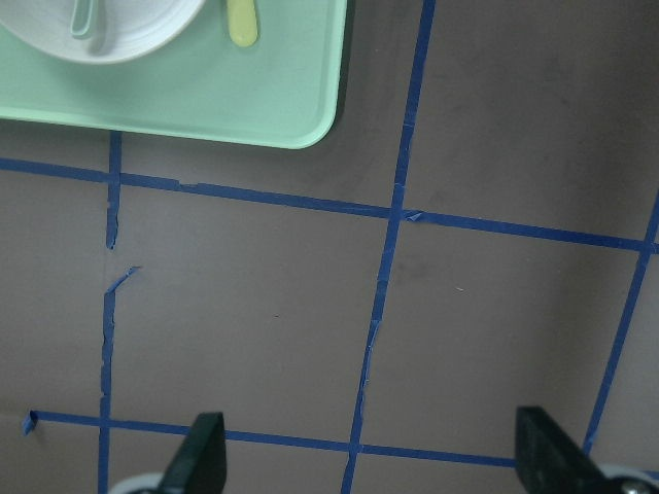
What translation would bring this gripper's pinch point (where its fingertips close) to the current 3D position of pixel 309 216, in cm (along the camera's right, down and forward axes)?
(-3.1, -8.6, 25.8)

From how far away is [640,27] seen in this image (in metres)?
0.39

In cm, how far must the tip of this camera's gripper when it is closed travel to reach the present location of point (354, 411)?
32.3

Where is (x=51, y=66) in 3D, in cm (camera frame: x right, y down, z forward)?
(-22.4, -14.7, 38.2)

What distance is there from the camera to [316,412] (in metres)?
0.47

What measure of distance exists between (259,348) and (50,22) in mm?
320

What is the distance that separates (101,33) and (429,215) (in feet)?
1.01

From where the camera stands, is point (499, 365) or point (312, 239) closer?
point (312, 239)

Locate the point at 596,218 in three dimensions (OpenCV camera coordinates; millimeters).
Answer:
(239, -27, 428)

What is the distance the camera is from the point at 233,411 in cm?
46.2

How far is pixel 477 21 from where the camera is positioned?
0.39 meters

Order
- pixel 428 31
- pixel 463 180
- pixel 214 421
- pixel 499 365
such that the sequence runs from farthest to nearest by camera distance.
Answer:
pixel 499 365 > pixel 463 180 > pixel 428 31 > pixel 214 421

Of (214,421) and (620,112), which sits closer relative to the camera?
(214,421)

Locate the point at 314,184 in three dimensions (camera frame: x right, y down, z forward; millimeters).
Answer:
(-14, -55, 412)

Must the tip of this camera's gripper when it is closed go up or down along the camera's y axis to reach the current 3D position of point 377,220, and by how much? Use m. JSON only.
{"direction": "up", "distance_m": 0.082}

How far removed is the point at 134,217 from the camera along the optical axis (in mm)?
413

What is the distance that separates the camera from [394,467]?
484 millimetres

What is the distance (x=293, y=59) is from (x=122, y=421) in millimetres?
371

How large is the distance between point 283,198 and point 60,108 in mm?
195

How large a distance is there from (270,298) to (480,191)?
21.0cm

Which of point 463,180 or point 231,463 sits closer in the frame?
point 463,180

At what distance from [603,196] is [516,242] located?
8.6 centimetres

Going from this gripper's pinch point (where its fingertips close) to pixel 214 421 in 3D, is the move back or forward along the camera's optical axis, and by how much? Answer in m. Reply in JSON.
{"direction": "back", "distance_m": 0.023}

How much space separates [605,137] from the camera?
16.19 inches

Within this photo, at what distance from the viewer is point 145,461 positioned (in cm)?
47.2

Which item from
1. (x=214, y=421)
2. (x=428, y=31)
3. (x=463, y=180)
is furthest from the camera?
(x=463, y=180)

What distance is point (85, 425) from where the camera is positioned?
46.0 cm
